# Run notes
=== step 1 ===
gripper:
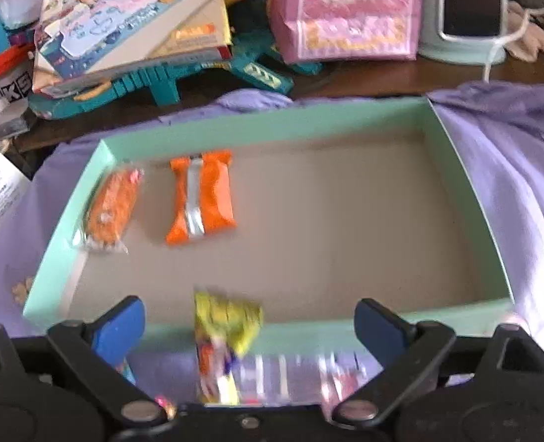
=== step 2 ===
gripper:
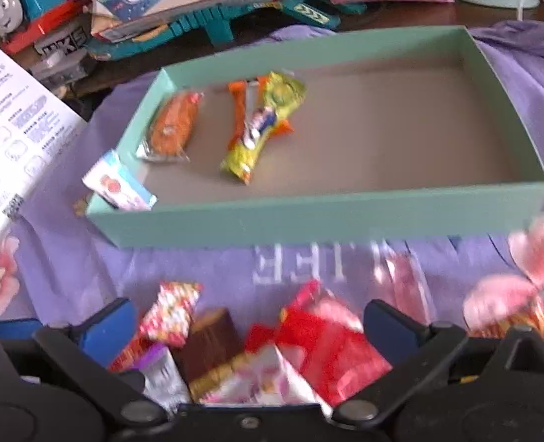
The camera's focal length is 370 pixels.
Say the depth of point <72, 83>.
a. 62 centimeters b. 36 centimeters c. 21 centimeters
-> a
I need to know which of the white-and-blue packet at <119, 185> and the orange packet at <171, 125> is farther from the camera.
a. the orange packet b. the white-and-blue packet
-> a
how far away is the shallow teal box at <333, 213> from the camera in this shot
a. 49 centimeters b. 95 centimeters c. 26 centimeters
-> c
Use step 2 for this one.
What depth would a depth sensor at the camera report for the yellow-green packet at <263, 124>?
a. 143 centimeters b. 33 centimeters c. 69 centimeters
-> b
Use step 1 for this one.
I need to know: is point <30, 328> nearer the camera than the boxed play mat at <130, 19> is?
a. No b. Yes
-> b
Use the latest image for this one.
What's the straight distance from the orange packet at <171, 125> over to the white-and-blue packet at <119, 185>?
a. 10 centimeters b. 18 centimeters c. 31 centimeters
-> a
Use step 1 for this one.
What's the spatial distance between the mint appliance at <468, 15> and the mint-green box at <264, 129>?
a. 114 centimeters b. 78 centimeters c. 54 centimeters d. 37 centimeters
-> d
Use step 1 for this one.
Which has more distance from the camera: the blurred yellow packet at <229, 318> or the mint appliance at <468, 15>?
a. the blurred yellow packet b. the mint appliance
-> b
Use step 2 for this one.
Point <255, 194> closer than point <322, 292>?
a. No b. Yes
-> a
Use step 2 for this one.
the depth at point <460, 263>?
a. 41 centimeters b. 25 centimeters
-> b
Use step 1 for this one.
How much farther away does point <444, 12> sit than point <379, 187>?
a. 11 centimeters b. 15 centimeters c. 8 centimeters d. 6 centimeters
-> c
